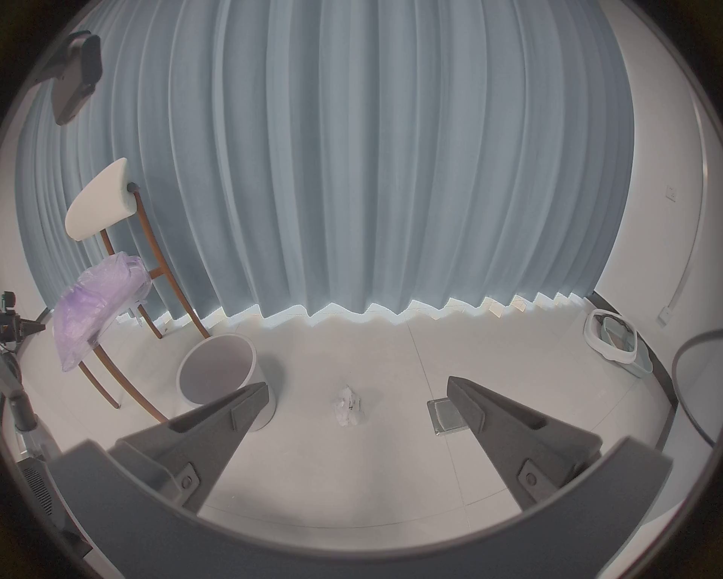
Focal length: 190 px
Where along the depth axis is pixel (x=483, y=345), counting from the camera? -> Around 676 millimeters
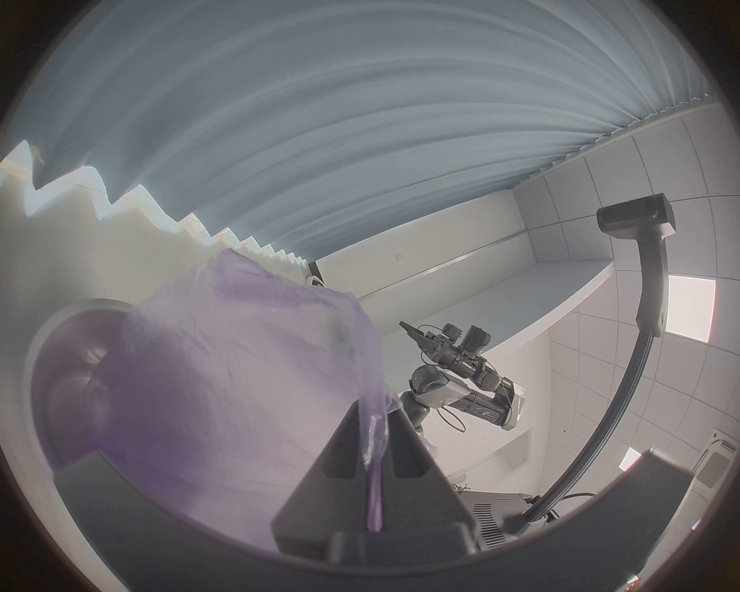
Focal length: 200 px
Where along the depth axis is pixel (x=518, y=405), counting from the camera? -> Around 432 millimeters
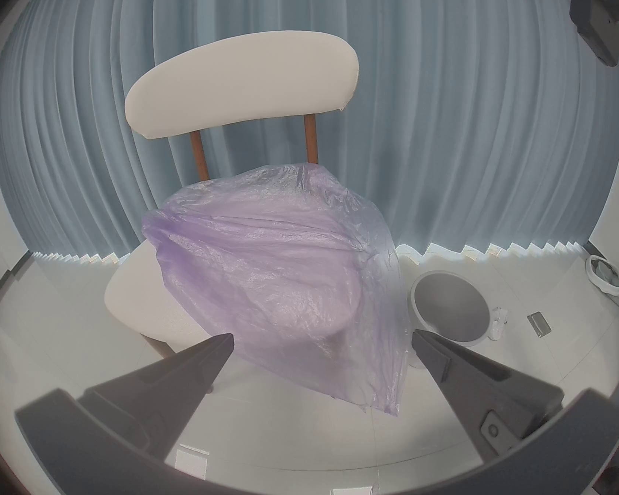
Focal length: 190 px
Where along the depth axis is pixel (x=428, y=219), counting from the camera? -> Around 701 millimeters
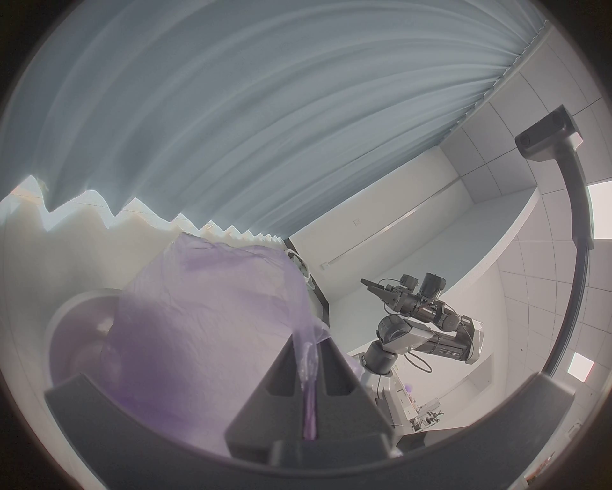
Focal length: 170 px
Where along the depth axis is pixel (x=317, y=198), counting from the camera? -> Around 1322 millimeters
